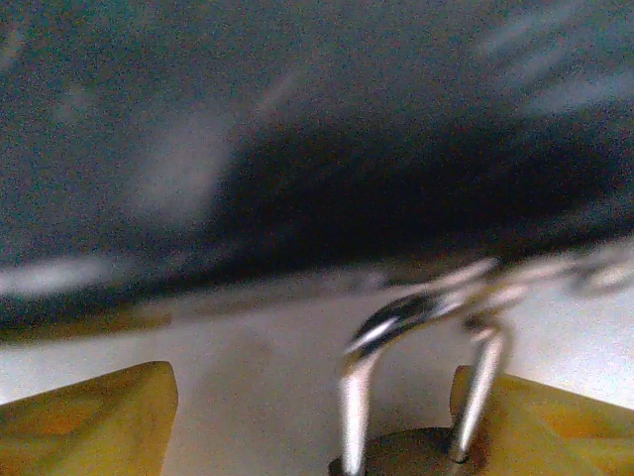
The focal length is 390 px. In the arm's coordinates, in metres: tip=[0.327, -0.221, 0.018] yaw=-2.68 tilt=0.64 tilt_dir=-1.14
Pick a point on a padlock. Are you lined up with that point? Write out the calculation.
Padlock: at (402, 458)
Spot straight below the gripper: (313, 379)
Offset right in the image ≈ 0.017 m
Offset up in the image ≈ -0.012 m
Image right, in the arm's axes = (cos(yaw), sin(yaw)) = (cos(-2.68), sin(-2.68)) = (-0.895, -0.445)
Image up, in the arm's axes = (-sin(yaw), cos(yaw)) = (0.445, -0.895)
Move = offset right · image right + offset up · image up = 0.017 · (-0.895, -0.445) + (-0.012) · (0.445, -0.895) = (-0.021, 0.003) m
New position = tip + move = (0.327, -0.221) + (-0.021, 0.003) = (0.306, -0.218) m
Length of the move = √((-0.021)² + 0.003²) = 0.021 m
Lined up (within 0.02 m)? 0.021 ≥ 0.02, so no
